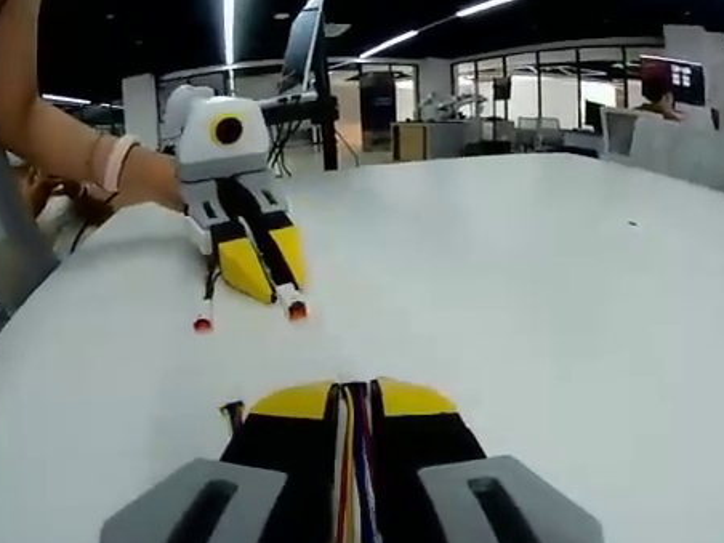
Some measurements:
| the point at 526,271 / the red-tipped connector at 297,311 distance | 15.7cm. |
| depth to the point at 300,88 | 54.8cm. |
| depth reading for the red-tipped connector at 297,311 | 18.8cm. |
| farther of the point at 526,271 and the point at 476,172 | The point at 476,172. |
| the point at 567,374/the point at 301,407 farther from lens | The point at 567,374. |
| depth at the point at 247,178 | 24.9cm. |
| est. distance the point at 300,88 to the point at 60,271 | 49.8cm. |
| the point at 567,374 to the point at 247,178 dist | 25.0cm. |
